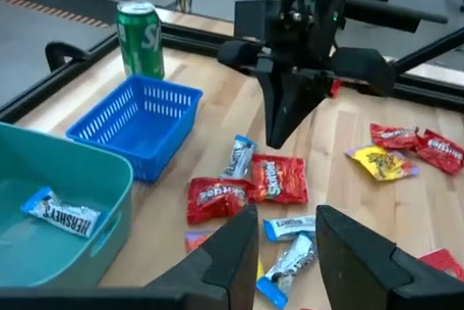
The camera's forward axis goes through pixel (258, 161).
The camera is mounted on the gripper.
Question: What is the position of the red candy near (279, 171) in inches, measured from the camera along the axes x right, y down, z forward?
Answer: (1.1, 0.5, 16.9)

